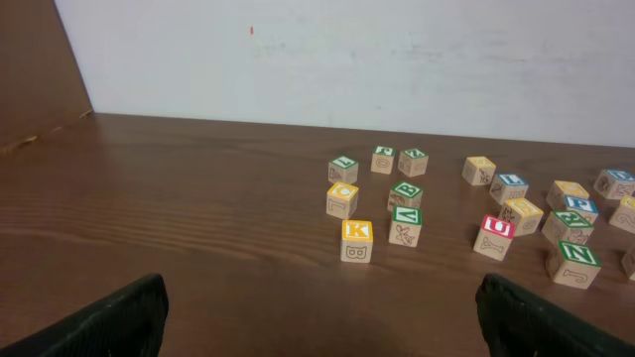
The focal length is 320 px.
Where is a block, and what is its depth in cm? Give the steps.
Location: (573, 266)
Opposite edges: (568, 284), (578, 244)
Size in pixels = √((578 − 568)² + (284 − 244)²) = 41 px
Real size ≈ 4.0 cm
Depth = focal length × real size / size in pixels = 320 × 4.0 / 41 = 31.2 cm
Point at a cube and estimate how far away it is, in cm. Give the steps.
Location: (521, 212)
Opposite edges: (503, 205), (535, 228)
Size in pixels = √((535 − 503)² + (228 − 205)²) = 39 px
Real size ≈ 4.3 cm
Depth = focal length × real size / size in pixels = 320 × 4.3 / 39 = 35.3 cm
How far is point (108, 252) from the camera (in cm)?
32.8
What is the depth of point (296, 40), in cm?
54.8
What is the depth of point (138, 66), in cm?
60.1
